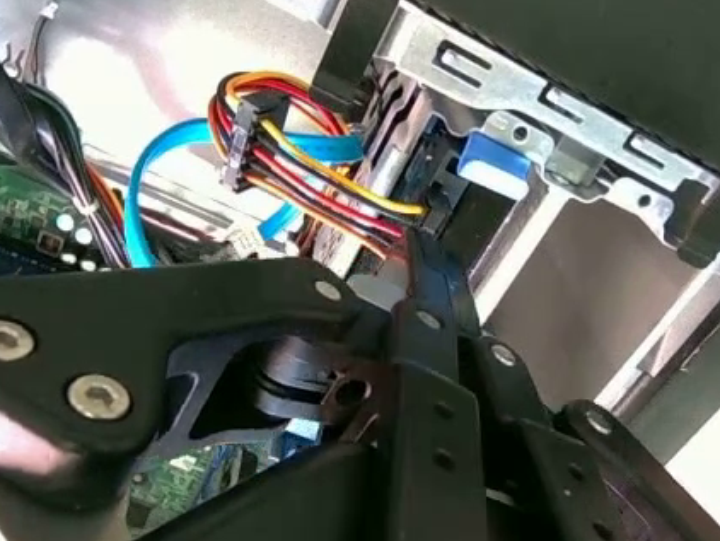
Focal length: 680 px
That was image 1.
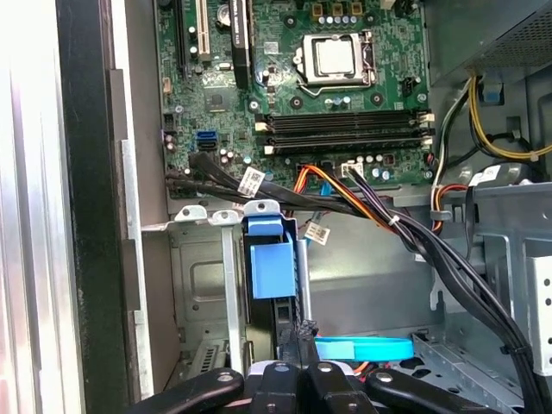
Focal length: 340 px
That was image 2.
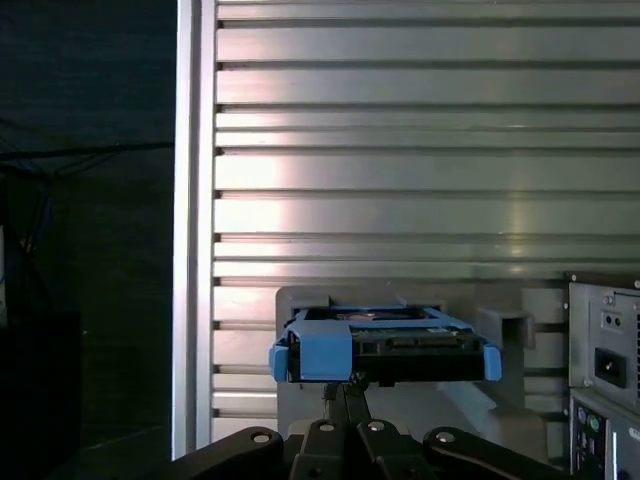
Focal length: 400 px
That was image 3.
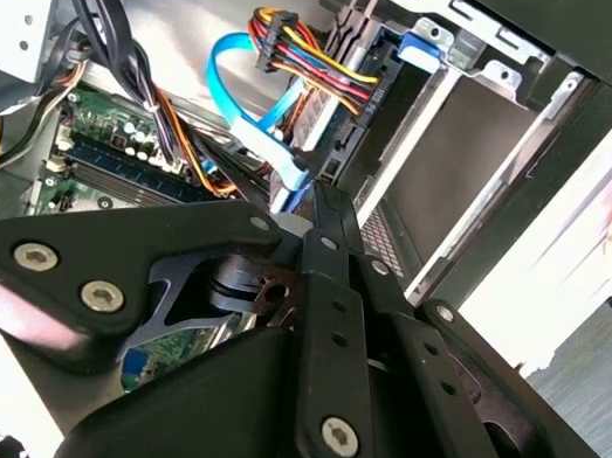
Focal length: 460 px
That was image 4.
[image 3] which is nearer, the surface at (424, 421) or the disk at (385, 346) The disk at (385, 346).
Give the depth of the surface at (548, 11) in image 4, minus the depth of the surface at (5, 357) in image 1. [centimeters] 10.0 cm.
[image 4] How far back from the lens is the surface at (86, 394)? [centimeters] 6.7 cm.
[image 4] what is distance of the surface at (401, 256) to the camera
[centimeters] 29.9 cm.
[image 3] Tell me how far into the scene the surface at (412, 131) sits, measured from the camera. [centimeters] 35.8 cm.
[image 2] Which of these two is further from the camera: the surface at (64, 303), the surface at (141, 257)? The surface at (64, 303).
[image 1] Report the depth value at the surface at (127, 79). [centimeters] 30.7 cm.
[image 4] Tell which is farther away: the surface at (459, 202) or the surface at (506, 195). The surface at (459, 202).
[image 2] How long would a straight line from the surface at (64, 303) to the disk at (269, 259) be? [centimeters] 24.5 cm.
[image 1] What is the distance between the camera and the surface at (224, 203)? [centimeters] 32.9 cm.
